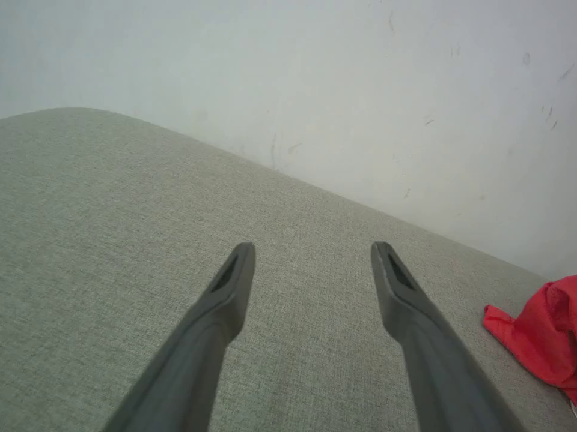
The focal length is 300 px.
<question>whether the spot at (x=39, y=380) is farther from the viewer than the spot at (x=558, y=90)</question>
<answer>no</answer>
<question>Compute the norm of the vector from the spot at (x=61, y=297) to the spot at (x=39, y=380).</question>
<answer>1.9 in</answer>
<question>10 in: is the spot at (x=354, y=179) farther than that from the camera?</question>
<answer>yes</answer>
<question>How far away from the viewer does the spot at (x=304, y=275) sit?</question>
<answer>9.8 in</answer>
